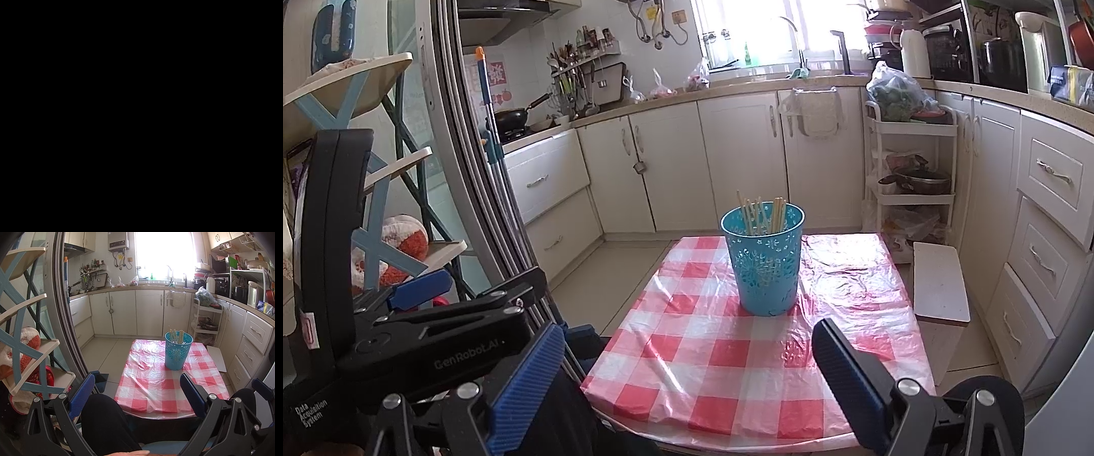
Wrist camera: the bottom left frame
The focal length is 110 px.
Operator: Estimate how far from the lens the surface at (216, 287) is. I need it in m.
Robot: 1.03
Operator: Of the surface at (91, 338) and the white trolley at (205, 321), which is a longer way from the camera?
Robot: surface at (91, 338)
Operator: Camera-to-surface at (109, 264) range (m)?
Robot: 1.48
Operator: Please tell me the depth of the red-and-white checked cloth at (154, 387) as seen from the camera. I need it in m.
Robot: 0.41
